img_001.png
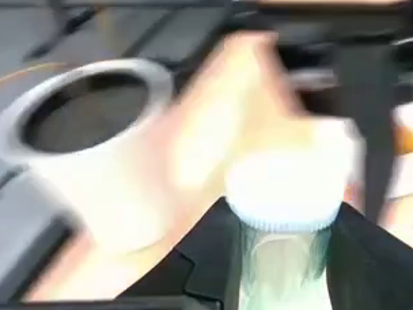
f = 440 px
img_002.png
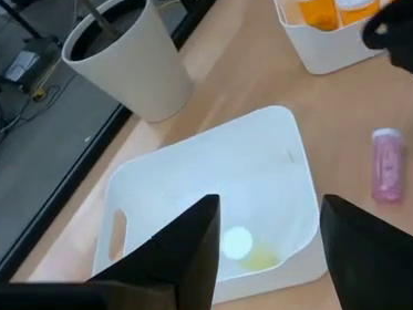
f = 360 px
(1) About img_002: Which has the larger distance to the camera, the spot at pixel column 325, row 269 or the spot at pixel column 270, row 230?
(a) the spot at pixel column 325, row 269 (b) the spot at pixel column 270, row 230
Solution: b
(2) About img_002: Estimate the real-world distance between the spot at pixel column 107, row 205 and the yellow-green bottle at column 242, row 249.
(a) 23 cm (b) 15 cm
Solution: b
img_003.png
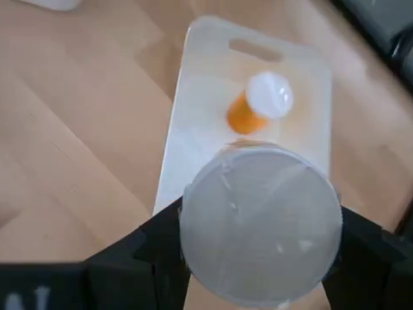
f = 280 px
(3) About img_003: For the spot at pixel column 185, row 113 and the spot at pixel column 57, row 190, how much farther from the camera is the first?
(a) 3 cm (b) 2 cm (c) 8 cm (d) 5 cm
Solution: d
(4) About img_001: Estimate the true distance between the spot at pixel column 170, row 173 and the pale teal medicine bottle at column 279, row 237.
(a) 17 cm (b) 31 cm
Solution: b
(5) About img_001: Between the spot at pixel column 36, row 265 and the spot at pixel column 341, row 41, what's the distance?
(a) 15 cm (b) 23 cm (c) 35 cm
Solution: c
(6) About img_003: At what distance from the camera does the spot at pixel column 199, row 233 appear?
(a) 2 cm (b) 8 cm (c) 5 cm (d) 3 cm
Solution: b
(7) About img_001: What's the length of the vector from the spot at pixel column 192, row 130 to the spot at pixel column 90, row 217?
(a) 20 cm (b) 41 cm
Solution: a
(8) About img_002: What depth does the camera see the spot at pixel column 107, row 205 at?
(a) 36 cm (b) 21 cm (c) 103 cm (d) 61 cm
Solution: a
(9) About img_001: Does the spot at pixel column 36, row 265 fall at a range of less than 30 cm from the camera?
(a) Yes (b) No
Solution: b
